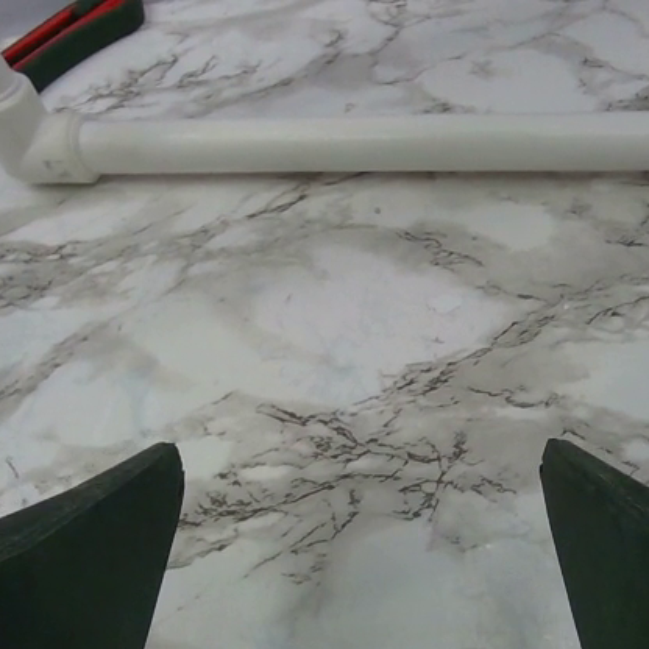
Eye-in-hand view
What's the straight-line gap from fingertip to the white pipe @ (x=412, y=144)? In m, please. 0.182
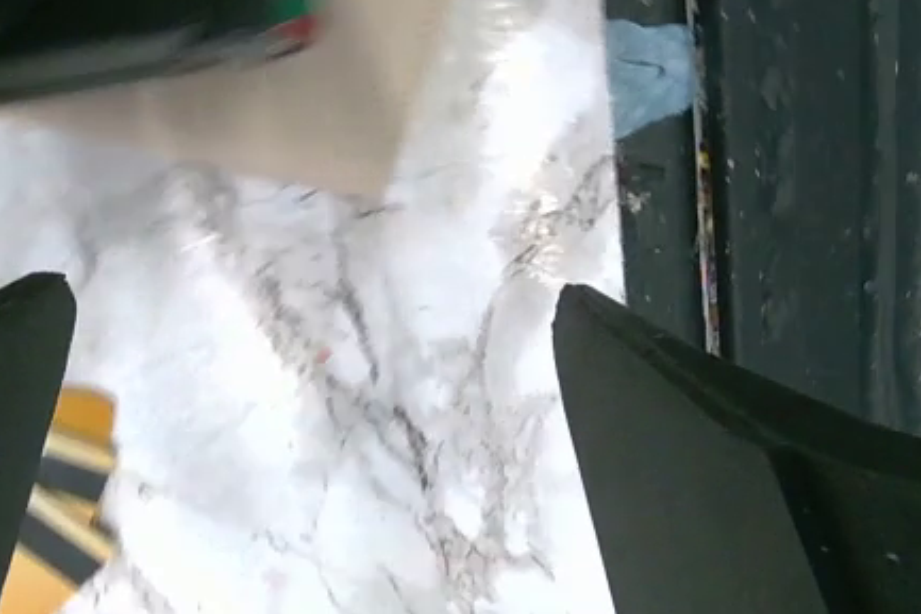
What's the straight-line gap from fingertip to the card holder @ (x=345, y=45)? In m, please. 0.090
